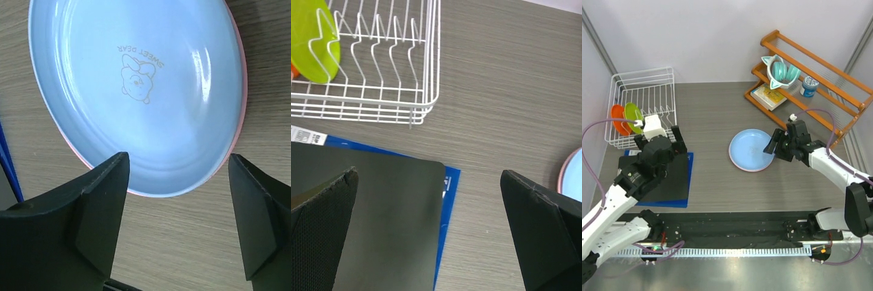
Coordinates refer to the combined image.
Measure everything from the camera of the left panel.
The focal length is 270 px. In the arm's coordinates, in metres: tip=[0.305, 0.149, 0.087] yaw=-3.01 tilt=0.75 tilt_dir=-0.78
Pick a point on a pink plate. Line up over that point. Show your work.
Pink plate: pixel (239, 85)
Spot straight below the gripper: (213, 132)
Offset right in the image: about 0.021 m
Offset up in the image: about 0.038 m
Image right, in the arm's axes = (cos(yaw), sin(yaw)) = (cos(-3.01), sin(-3.01)) = (-0.991, -0.131)
Image up, in the arm's axes = (-sin(yaw), cos(yaw)) = (0.131, -0.991)
Move = offset right * image right + offset up * image up = 0.021 * (-0.991, -0.131) + 0.038 * (0.131, -0.991) = (-0.016, -0.040) m
Target = tip + move = (0.305, 0.149) + (-0.016, -0.040) = (0.289, 0.109) m
Length of the move = sqrt((-0.016)^2 + (-0.040)^2) = 0.043 m
Lined up before moving (within 0.02 m)? 0.043 >= 0.02, so no
